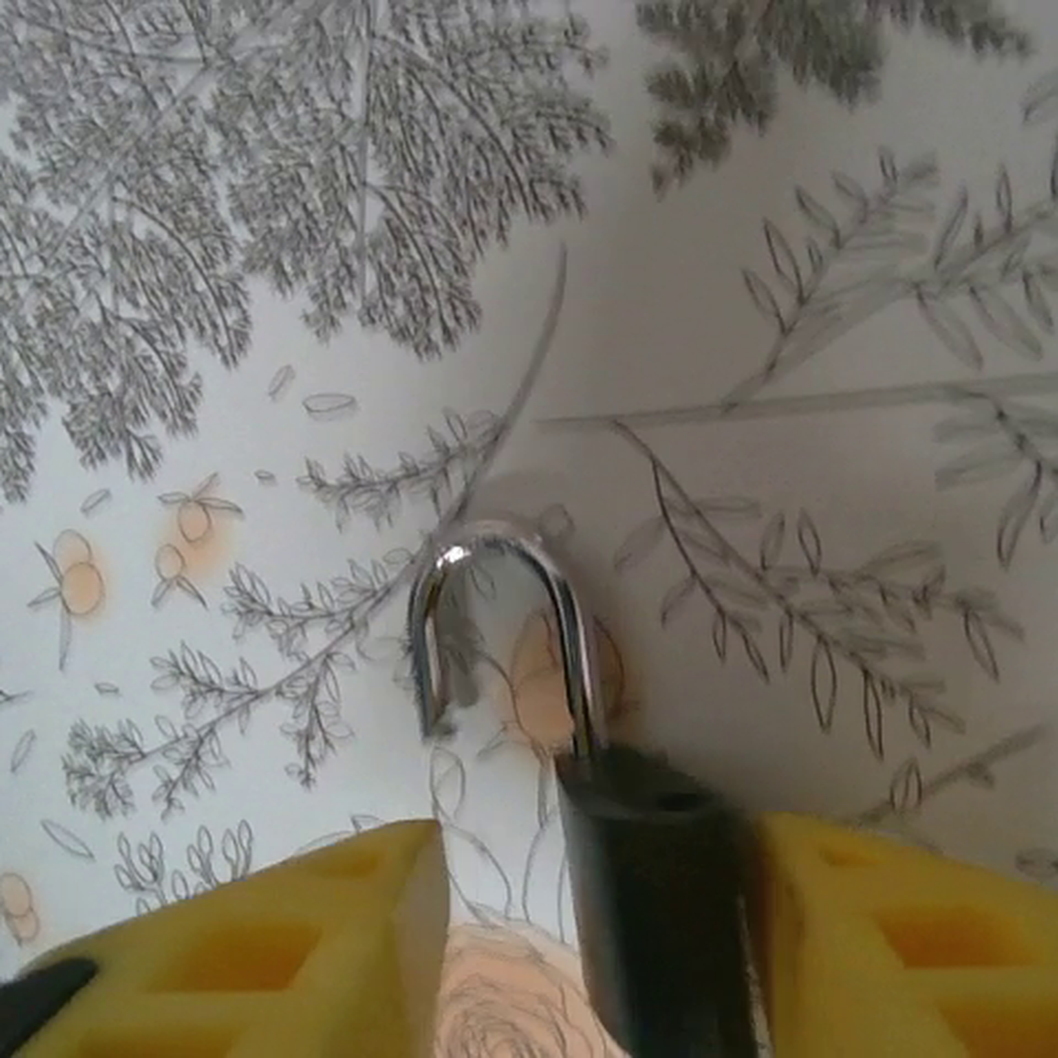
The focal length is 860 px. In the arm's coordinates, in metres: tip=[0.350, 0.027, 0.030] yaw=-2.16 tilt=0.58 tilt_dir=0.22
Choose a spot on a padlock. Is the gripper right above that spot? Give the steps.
Padlock: at (644, 893)
Where the gripper would land: (603, 852)
Error right in the image ~ 0.005 m
Error up in the image ~ -0.004 m
Image right, in the arm's axes = (cos(yaw), sin(yaw)) = (cos(-2.16), sin(-2.16)) = (-0.556, -0.831)
Image up, in the arm's axes = (-sin(yaw), cos(yaw)) = (0.831, -0.556)
Move = error right * image right + error up * image up = 0.005 * (-0.556, -0.831) + (-0.004) * (0.831, -0.556) = (-0.006, -0.002) m
Goal = tip + move = (0.350, 0.027) + (-0.006, -0.002) = (0.344, 0.025) m
Distance to move = sqrt((-0.006)**2 + (-0.002)**2) = 0.006 m
Lined up (within 0.02 m)? 0.006 < 0.02, so yes
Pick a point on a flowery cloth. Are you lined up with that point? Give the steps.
Flowery cloth: at (913, 331)
Where the gripper would land: (603, 852)
Error right in the image ~ 0.031 m
Error up in the image ~ 0.056 m
Image right, in the arm's axes = (cos(yaw), sin(yaw)) = (cos(-2.16), sin(-2.16)) = (-0.556, -0.831)
Image up, in the arm's axes = (-sin(yaw), cos(yaw)) = (0.831, -0.556)
Move = error right * image right + error up * image up = 0.031 * (-0.556, -0.831) + 0.056 * (0.831, -0.556) = (0.029, -0.057) m
Goal = tip + move = (0.350, 0.027) + (0.029, -0.057) = (0.379, -0.030) m
Distance to move = sqrt(0.029**2 + (-0.057)**2) = 0.064 m
Lined up (within 0.02 m)? 0.064 >= 0.02, so no
